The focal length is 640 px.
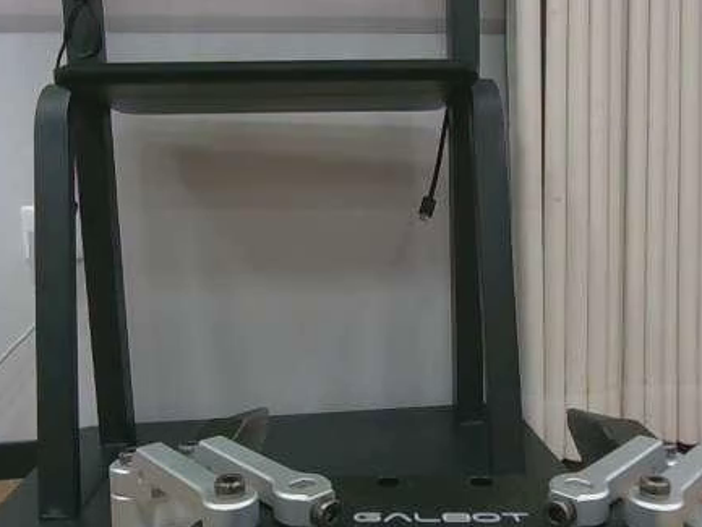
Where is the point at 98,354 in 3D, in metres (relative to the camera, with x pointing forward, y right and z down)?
(0.914, -0.357, 0.129)

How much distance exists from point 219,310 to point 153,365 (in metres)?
0.140

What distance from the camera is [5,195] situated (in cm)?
99.7

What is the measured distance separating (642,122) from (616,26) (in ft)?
0.471

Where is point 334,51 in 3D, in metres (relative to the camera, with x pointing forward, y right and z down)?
(1.015, -0.025, -0.337)

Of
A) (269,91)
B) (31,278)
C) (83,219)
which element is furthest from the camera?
(31,278)

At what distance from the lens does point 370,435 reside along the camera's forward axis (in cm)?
93.0

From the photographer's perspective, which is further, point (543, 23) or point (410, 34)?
point (410, 34)

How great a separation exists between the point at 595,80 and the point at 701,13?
189 millimetres

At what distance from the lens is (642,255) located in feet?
3.065

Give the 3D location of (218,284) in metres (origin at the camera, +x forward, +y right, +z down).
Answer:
(1.040, -0.214, 0.035)

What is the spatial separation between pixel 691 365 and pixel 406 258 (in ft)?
1.579

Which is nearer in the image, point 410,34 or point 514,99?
point 514,99

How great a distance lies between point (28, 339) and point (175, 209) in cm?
30.9

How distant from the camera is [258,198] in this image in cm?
102.9

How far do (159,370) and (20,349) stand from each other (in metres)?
0.215

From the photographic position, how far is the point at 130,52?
3.240 feet

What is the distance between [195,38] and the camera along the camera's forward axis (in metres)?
0.996

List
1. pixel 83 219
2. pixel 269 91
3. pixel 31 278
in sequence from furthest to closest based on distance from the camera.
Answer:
pixel 31 278 > pixel 83 219 > pixel 269 91

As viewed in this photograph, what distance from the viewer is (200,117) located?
39.70 inches

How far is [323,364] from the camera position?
42.03 inches

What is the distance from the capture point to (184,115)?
1.005m

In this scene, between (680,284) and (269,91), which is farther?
(680,284)
